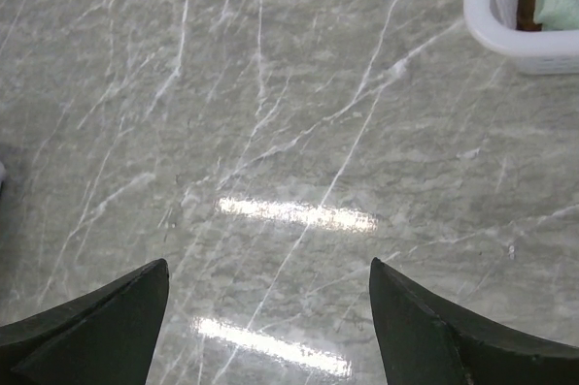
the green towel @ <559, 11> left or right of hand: Right.
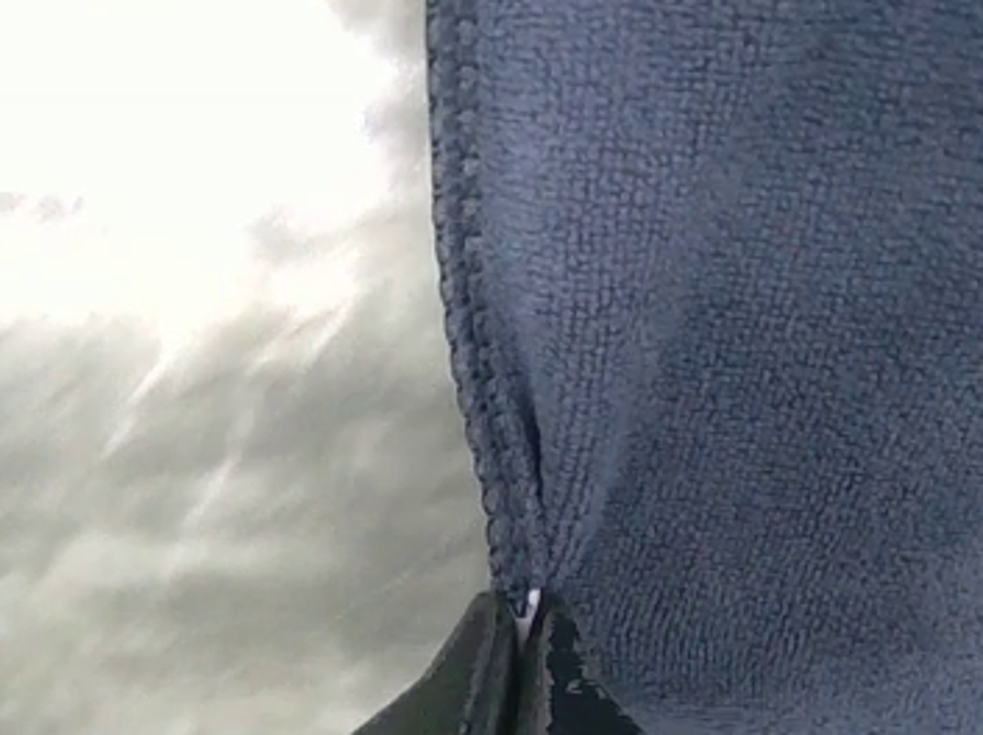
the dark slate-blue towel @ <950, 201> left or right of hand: Right.
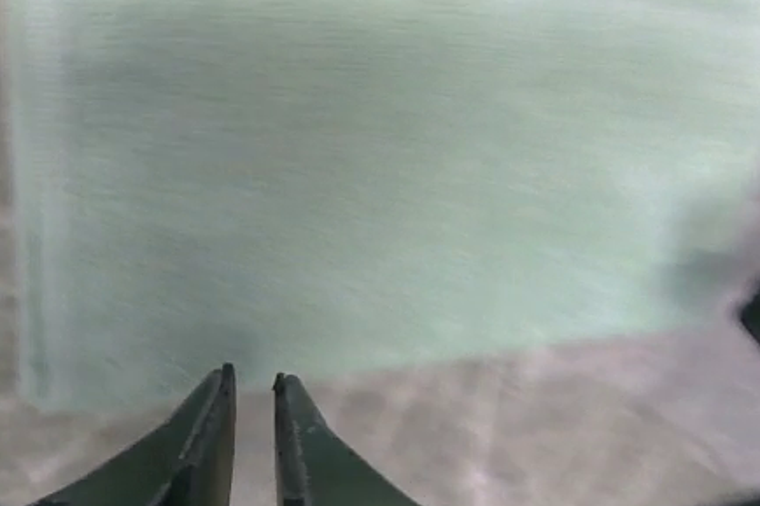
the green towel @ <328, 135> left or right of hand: Right.
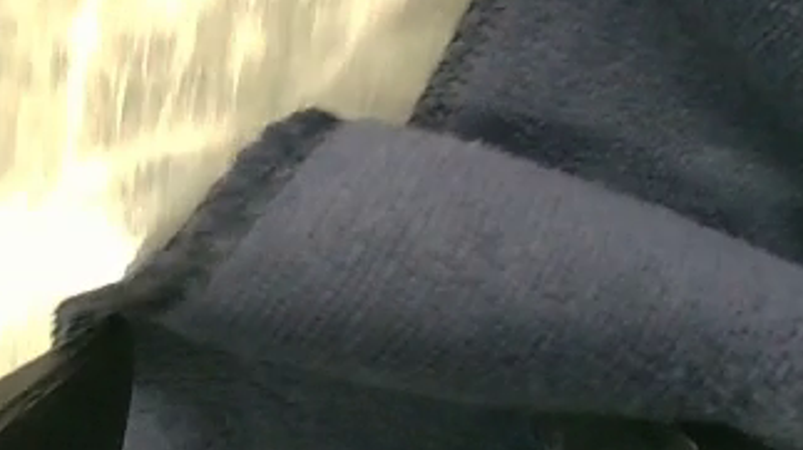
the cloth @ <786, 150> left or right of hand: Right.
